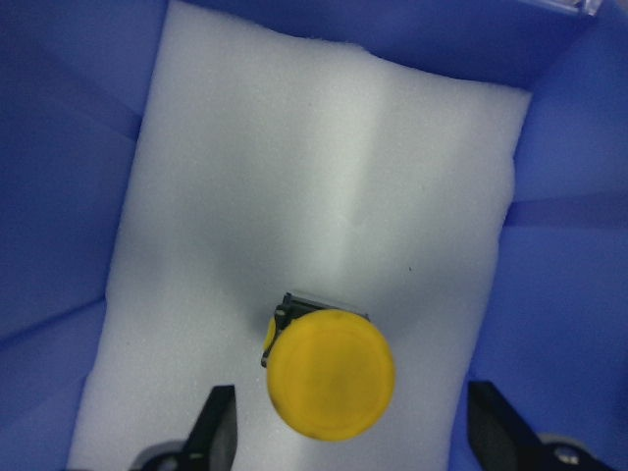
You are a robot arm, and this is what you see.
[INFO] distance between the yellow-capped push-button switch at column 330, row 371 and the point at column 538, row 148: 14.0 centimeters.
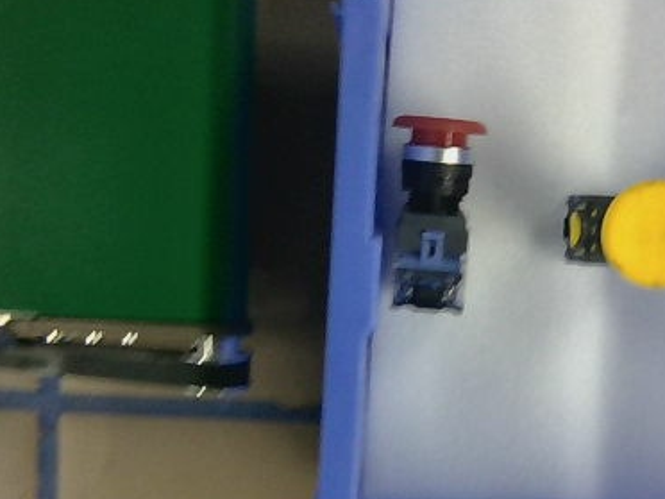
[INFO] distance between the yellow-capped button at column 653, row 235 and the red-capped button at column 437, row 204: 8.4 centimeters.
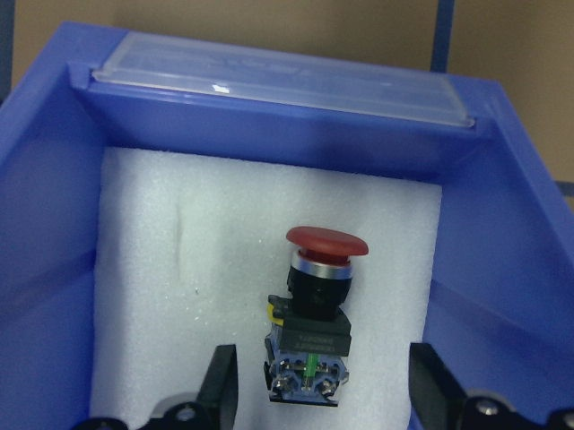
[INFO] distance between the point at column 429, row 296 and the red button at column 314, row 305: 7.1 centimeters.
